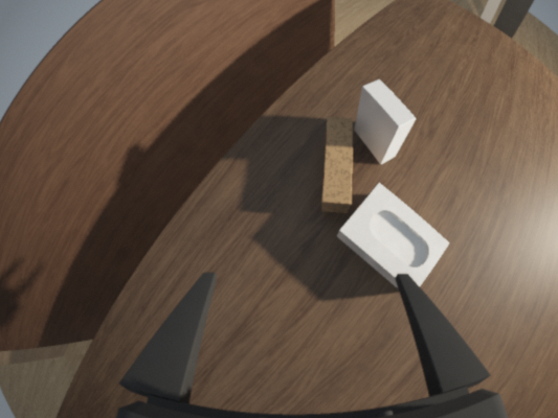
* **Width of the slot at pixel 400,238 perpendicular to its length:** 0.034 metres
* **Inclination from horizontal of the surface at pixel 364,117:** 90°
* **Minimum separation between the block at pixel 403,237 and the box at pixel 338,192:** 0.008 metres
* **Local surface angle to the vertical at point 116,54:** 0°
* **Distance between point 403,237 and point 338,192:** 0.084 metres
